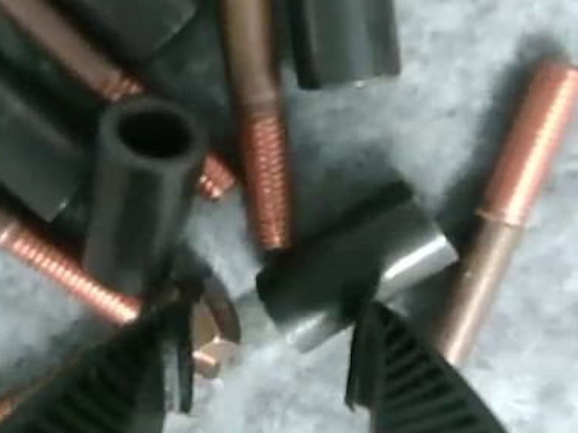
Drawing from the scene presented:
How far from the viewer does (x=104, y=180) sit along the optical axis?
0.350 ft

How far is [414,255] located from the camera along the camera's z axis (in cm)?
12.3

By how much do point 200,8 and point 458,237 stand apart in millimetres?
63

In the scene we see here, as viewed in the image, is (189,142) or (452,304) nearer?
(189,142)

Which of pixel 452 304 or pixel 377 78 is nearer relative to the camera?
pixel 377 78

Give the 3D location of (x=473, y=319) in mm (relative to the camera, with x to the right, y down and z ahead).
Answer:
(34, 19, 129)

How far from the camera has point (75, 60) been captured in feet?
0.37

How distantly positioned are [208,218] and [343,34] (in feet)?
0.14

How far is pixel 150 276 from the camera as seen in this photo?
12.1 centimetres

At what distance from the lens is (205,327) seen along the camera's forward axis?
12.3 cm

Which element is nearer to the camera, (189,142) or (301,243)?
(189,142)

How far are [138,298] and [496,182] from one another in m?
0.07

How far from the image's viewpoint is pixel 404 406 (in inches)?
3.91

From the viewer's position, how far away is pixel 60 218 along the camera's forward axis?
0.418ft

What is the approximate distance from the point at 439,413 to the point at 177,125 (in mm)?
58

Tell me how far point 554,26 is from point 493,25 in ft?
0.03

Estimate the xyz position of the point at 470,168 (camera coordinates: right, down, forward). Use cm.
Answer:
(3.3, -0.9, 12.7)

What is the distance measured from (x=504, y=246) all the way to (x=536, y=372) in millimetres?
31

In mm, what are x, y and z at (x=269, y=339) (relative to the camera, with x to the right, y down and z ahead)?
(-4, 24, 136)

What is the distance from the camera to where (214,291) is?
130mm

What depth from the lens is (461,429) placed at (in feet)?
0.31
